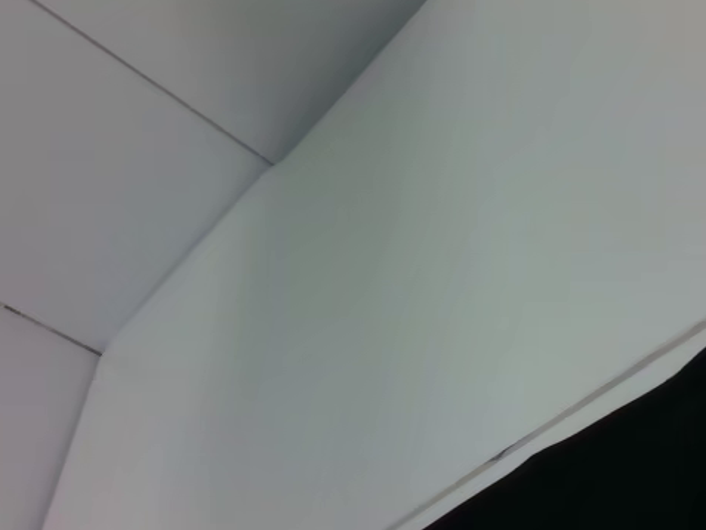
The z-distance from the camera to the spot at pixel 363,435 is 54.5 centimeters.
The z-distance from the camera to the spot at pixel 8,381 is 108.3 centimeters.
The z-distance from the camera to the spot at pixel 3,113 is 94.5 centimeters.
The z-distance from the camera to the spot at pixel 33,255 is 107.8 centimeters.
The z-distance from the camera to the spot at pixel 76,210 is 103.6 centimeters.
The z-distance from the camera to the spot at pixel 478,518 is 41.5 centimeters.
